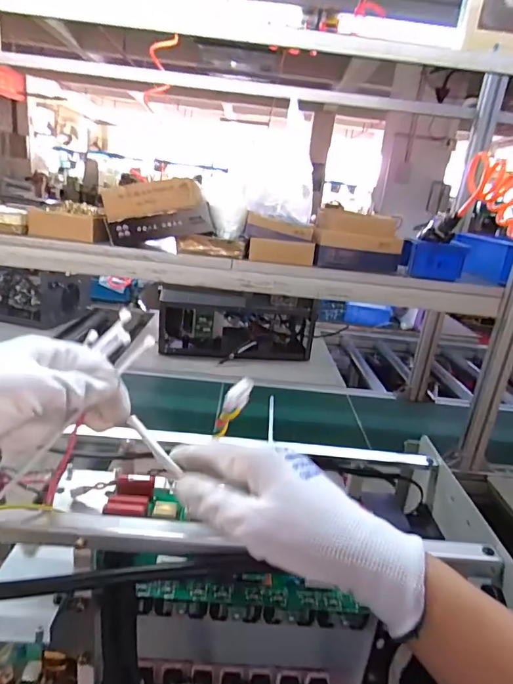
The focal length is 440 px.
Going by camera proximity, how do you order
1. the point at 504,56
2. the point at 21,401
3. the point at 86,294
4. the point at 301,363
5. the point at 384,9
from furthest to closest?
the point at 86,294 → the point at 301,363 → the point at 384,9 → the point at 504,56 → the point at 21,401

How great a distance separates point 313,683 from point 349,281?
2.309ft

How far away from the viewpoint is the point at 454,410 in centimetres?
107.8

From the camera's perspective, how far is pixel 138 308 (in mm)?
1890

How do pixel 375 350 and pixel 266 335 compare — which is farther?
pixel 375 350

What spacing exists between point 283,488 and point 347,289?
0.703 meters

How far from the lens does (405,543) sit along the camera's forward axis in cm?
25.0

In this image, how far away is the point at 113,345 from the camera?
0.987 ft

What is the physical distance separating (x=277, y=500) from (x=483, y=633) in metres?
0.128

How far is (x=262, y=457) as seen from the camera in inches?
10.97

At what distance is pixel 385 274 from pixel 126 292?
1330 millimetres

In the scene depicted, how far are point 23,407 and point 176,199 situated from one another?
65.7 centimetres

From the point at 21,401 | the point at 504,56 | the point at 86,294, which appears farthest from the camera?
the point at 86,294

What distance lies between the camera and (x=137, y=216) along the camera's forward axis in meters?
0.836

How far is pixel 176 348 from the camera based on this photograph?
146.3 cm

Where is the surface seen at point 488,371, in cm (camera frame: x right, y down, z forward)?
(48.5, 6.1, 91.0)

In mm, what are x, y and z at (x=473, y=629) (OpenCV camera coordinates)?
(117, 155, 235)

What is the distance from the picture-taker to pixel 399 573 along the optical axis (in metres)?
0.236

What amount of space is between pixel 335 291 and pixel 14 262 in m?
0.643

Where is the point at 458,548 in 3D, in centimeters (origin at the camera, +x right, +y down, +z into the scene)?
(15.2, 15.5, 32.6)

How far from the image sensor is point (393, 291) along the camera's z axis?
91.5cm

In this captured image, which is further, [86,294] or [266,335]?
[86,294]

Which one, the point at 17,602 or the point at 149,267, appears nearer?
the point at 17,602
